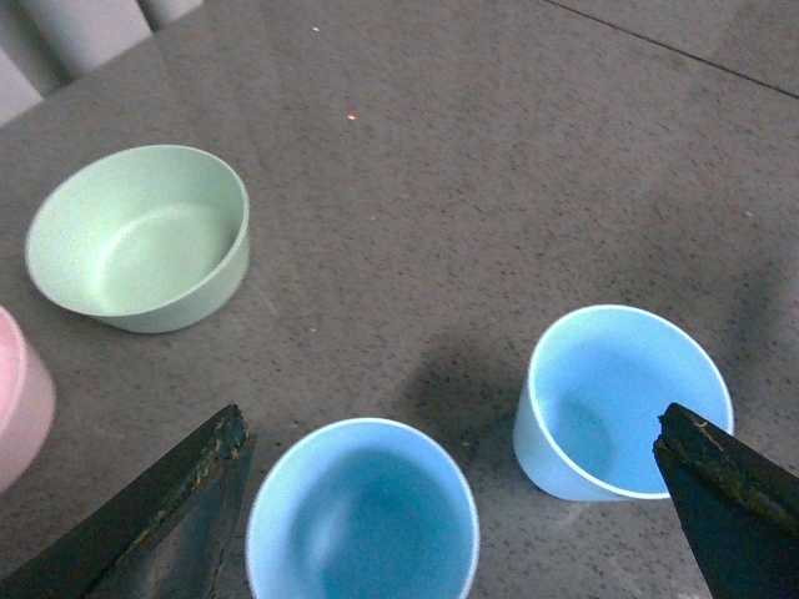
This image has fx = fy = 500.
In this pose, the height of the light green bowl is 4.5 centimeters.
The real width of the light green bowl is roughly 11.5 centimeters.
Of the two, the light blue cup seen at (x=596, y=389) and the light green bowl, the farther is the light green bowl.
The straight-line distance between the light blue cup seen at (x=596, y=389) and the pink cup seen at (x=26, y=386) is 26.8 centimeters.
